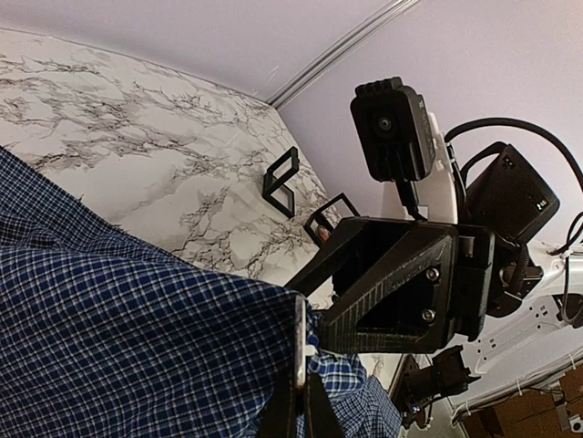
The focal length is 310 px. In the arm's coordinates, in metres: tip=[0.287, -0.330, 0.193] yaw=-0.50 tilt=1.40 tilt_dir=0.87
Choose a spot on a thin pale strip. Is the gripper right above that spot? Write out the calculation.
Thin pale strip: at (301, 342)
Spot straight below the gripper: (251, 398)
Offset right in the picture ≈ -0.012 m (measured in the arm's xy plane; from this camera angle, the point appears right of the landing spot)
Offset up in the picture ≈ 0.007 m
Picture right, in the arm's axes = (cos(yaw), sin(yaw)) = (cos(-0.50), sin(-0.50)) = (0.878, -0.479)
Picture up, in the arm's axes = (-sin(yaw), cos(yaw)) = (0.479, 0.878)
Move = offset right × picture right + offset up × picture up = -0.012 × (0.878, -0.479) + 0.007 × (0.479, 0.878) = (-0.007, 0.012) m
New position = tip + move = (0.287, -0.330) + (-0.007, 0.012) = (0.280, -0.318) m
Length of the move = √((-0.007)² + 0.012²) = 0.014 m
Lined up (within 0.02 m)? 0.014 < 0.02, so yes
